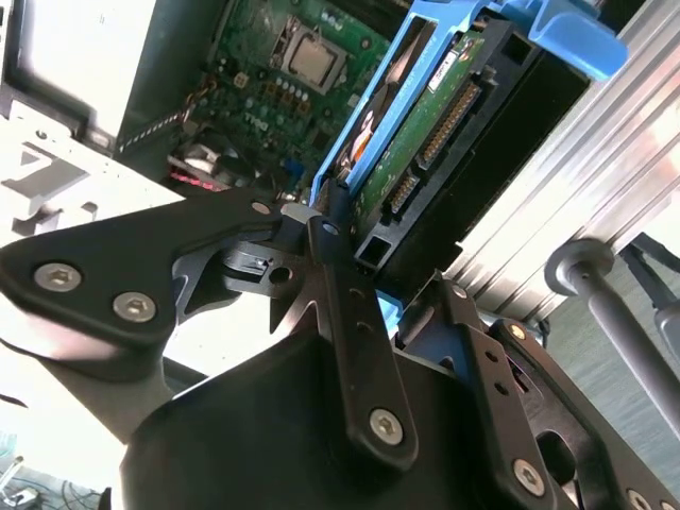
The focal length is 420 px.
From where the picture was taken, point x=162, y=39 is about 30.4 cm away.
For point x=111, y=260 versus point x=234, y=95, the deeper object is point x=234, y=95.
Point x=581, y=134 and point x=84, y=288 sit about 49.5 cm from each other.
